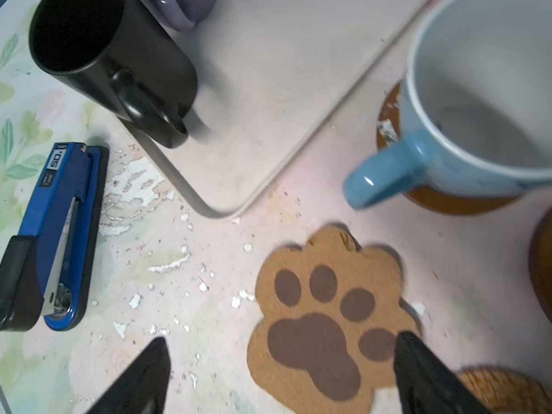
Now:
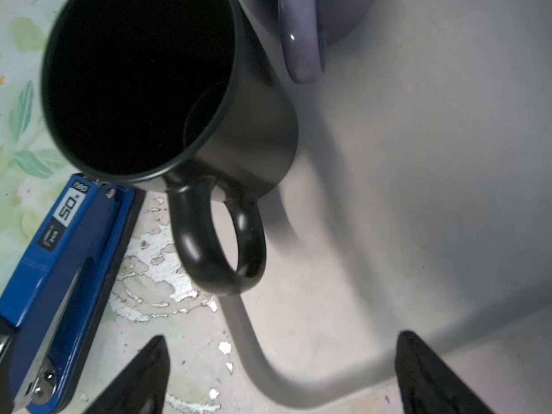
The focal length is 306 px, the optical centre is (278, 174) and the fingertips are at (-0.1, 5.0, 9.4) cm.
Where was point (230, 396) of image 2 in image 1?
[195, 244]
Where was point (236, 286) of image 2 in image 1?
[170, 136]
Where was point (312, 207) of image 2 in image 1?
[214, 108]
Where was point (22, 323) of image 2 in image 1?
[39, 233]
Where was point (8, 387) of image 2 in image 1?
[36, 282]
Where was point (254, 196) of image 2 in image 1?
[173, 106]
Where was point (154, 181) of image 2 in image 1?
[101, 68]
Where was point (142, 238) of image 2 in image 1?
[113, 179]
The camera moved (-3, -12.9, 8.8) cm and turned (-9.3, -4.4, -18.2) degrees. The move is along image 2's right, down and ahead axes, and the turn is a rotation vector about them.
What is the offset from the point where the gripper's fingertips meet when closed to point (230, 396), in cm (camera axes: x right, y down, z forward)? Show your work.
In image 1: (195, 244)
Lens distortion: small
With the camera's turn undone = (195, 244) rotated by (9.3, 4.4, 18.2) degrees = (211, 169)
Disparity in y = 169 - 396 = -227 px
Pixels from centre = 169 - 174 = -5 px
Depth = (focal length × move down - pixels from centre × move ahead) / disparity = (306 × (-12.9) - (-5) × 8.8) / (-227) = (-3947.4 - (-44)) / (-227) = -3903.4 / (-227) = 17.2 cm
Right of the camera ≈ -2.7 cm
Down from the camera ≈ 11.7 cm
From the fingertips = (right, down, depth) - fingertips = (-2.7, 11.7, 17.2) - (-0.1, 5.0, 9.4) = (-2.6, 6.7, 7.8) cm
Would the fingertips close on that exact spot? no
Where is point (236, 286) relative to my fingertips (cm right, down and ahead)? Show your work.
In image 1: (170, 136)
Lens distortion: small
With the camera's turn undone = (170, 136) rotated by (9.3, 4.4, 18.2) degrees = (217, 57)
Disparity in y = 57 - 286 = -229 px
Pixels from centre = 57 - 174 = -117 px
Depth = (focal length × move down - pixels from centre × move ahead) / disparity = (306 × (-12.9) - (-117) × 8.8) / (-229) = (-3947.4 - (-1029.6)) / (-229) = -2917.8 / (-229) = 12.7 cm
Right of the camera ≈ -1.8 cm
Down from the camera ≈ 4.4 cm
From the fingertips = (right, down, depth) - fingertips = (-1.8, 4.4, 12.7) - (-0.1, 5.0, 9.4) = (-1.7, -0.6, 3.3) cm
Would the fingertips close on that exact spot? no
